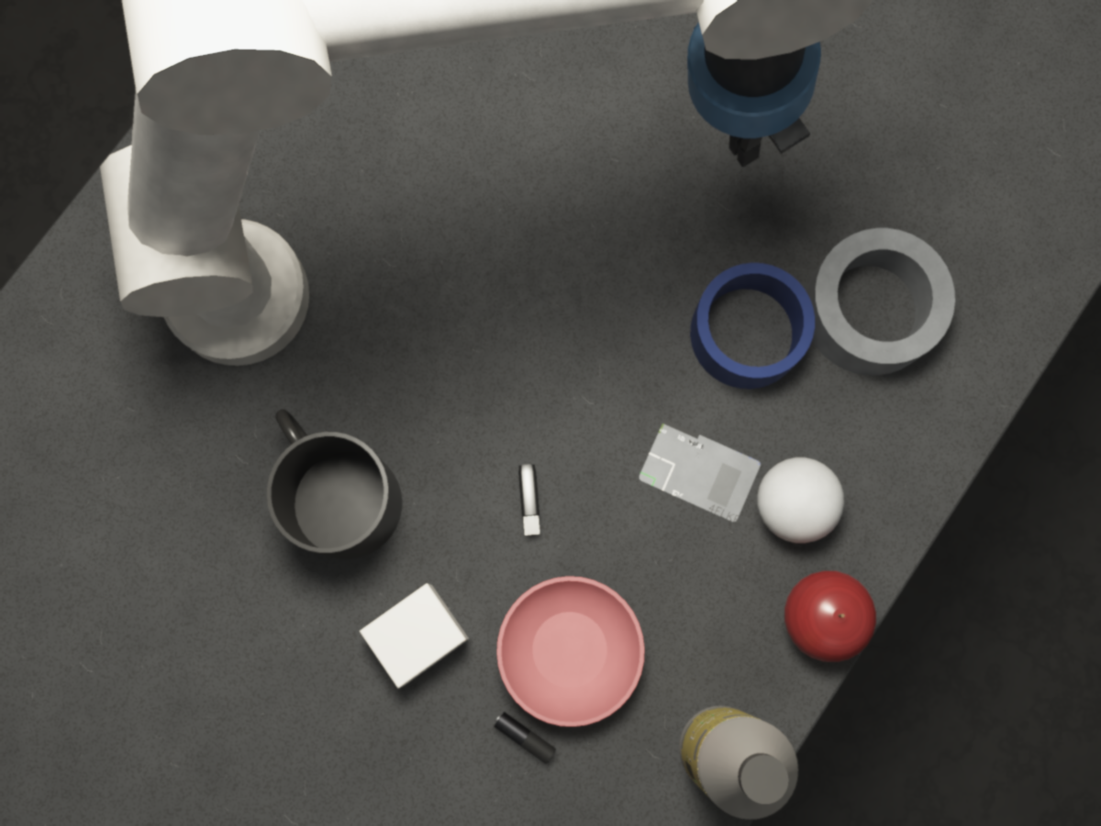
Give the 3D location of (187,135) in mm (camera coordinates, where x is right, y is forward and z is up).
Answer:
(-188, 651, 143)

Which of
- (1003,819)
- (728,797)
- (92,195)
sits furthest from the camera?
(1003,819)

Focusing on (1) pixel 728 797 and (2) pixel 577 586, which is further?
(2) pixel 577 586

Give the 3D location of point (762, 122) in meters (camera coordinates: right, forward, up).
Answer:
(0.133, 0.787, 0.181)

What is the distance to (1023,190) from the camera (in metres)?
1.06

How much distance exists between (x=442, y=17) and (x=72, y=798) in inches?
27.51

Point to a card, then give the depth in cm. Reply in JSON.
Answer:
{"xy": [699, 471], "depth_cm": 102.3}

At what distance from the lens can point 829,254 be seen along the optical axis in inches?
39.56

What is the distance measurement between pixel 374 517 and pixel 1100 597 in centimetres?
114.9

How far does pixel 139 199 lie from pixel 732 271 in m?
0.46

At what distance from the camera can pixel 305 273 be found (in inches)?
41.31

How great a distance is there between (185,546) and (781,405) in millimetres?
496

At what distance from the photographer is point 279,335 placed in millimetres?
1007

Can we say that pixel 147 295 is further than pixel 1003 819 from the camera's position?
No

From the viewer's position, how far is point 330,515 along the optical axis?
1.01m

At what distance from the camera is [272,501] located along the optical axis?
92.7 centimetres

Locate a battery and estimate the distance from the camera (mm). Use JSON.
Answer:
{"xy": [525, 737], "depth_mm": 975}

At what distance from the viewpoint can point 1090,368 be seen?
1.77 m

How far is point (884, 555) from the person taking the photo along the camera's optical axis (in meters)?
1.01
